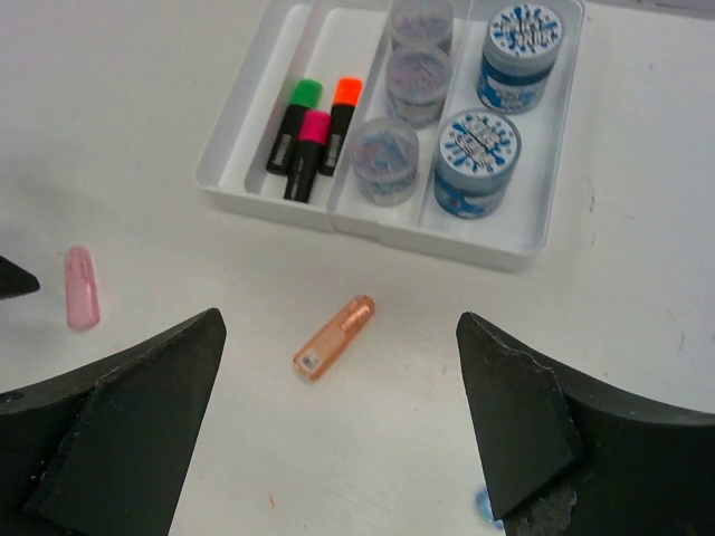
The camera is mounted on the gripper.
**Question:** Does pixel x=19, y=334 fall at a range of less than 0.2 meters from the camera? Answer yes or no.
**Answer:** no

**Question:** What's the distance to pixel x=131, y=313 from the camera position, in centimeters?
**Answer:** Around 41.2 centimeters.

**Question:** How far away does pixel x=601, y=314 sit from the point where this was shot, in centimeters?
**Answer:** I'd estimate 35.6 centimeters.

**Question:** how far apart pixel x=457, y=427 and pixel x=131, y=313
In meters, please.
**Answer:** The distance is about 0.313 meters.

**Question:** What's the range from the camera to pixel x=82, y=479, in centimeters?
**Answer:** That's 7.5 centimeters.

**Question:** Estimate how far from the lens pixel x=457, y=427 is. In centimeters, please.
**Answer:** 34.4 centimeters or so.

